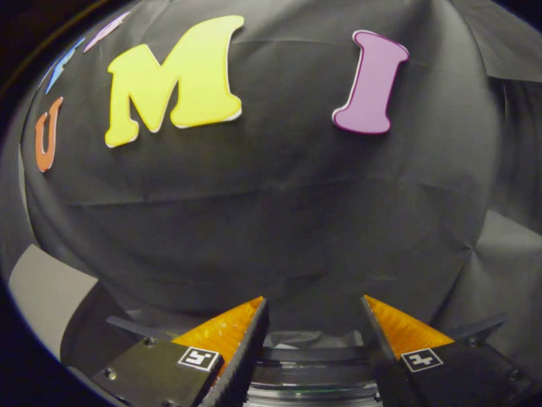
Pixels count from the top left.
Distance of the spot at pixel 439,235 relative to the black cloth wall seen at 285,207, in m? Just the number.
0.377
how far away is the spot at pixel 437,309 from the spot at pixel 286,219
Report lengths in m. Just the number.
0.532
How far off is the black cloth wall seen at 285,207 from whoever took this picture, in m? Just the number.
0.444
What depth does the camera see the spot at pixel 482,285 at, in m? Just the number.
0.285
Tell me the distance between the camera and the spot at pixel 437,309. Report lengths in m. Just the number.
0.409
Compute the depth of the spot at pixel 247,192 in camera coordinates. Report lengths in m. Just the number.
0.433
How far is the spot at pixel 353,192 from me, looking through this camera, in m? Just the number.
0.419
